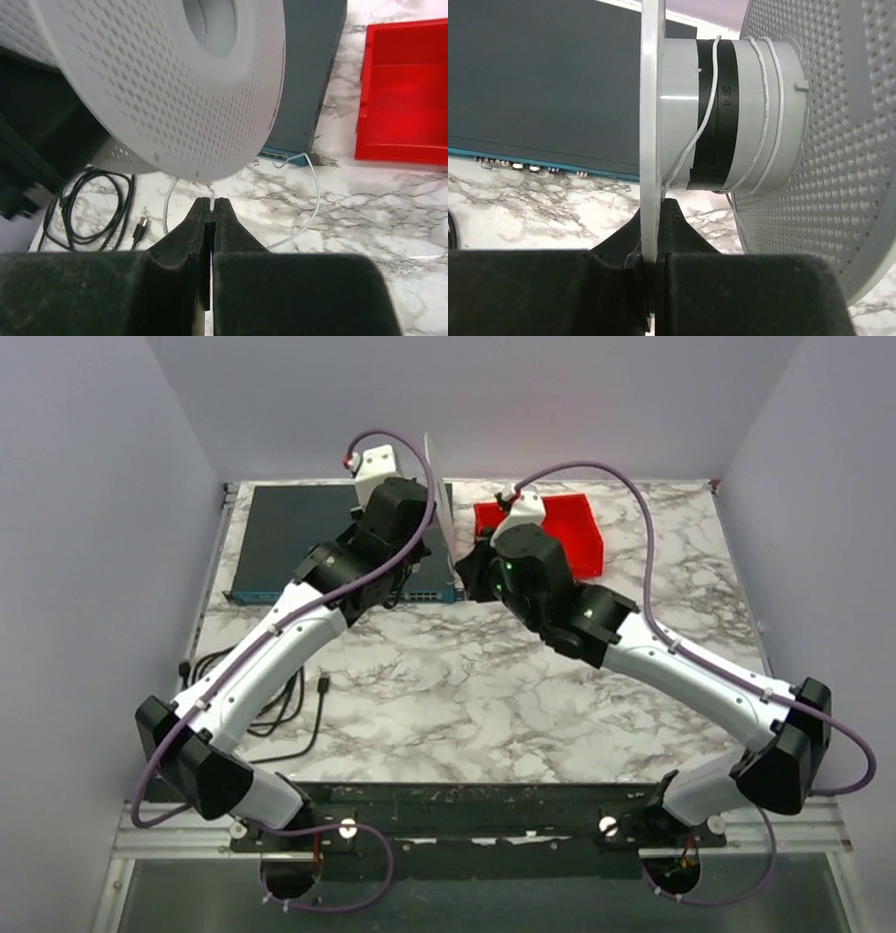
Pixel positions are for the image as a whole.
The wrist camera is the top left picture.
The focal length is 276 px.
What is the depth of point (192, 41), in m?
0.144
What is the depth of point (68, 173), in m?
0.135
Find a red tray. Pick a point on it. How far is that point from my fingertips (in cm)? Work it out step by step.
Where the fingertips would meet: at (214, 206), depth ≈ 14.9 cm
Red tray: at (402, 91), depth ≈ 40.4 cm
Forward = object depth - fingertip depth = 40.4 - 14.9 = 25.5 cm
Right of the fingertips ≈ 26.9 cm
Down from the fingertips ≈ -13.6 cm
Total distance = sqrt(forward^2 + right^2 + down^2) = sqrt(25.5^2 + 26.9^2 + (-13.6)^2) = 39.5 cm
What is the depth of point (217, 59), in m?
0.161
